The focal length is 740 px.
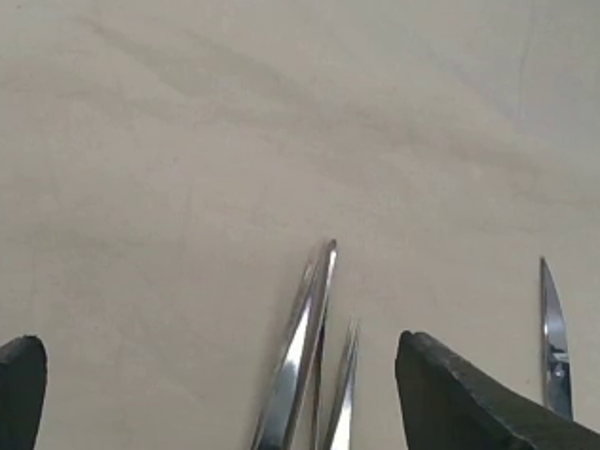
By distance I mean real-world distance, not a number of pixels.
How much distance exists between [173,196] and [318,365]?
0.278ft

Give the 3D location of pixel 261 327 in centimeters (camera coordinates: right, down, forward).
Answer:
(-1.5, 3.9, 28.1)

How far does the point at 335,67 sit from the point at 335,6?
27 mm

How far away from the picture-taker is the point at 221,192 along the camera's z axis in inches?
11.31

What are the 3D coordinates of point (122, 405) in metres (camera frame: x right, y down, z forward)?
(-0.065, 0.065, 0.265)

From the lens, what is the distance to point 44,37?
285mm

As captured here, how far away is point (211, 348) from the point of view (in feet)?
0.904

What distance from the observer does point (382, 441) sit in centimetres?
28.2

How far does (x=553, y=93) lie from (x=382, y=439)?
0.541 feet

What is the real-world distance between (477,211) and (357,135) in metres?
0.058

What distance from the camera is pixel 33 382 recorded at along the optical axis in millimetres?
139

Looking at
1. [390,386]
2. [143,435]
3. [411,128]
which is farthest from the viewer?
[411,128]

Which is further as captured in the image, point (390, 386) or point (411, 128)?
point (411, 128)

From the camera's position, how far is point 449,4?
1.062 ft

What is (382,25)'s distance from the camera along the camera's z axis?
31.5 centimetres

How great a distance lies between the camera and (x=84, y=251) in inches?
10.74

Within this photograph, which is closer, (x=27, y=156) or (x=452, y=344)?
(x=27, y=156)

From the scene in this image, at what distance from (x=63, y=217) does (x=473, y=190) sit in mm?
164

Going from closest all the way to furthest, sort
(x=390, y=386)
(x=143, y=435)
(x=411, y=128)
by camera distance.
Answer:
(x=143, y=435), (x=390, y=386), (x=411, y=128)

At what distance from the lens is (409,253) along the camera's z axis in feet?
0.980

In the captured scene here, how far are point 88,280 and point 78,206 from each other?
2.8 centimetres

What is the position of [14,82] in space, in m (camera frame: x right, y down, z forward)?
(-0.110, -0.055, 0.279)

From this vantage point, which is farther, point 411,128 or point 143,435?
point 411,128
